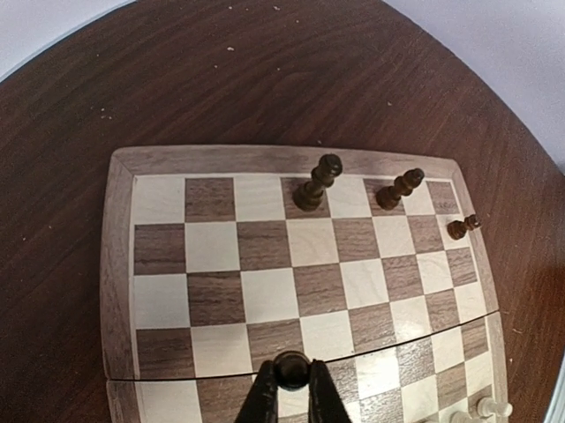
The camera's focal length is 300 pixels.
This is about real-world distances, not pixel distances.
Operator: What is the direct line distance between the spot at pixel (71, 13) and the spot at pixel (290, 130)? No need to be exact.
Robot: About 306 mm
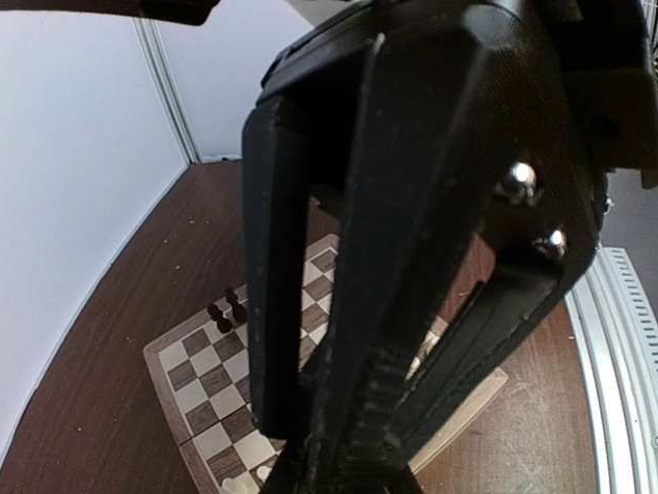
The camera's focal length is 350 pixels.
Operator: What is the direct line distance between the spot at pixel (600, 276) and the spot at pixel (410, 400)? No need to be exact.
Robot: About 446 mm
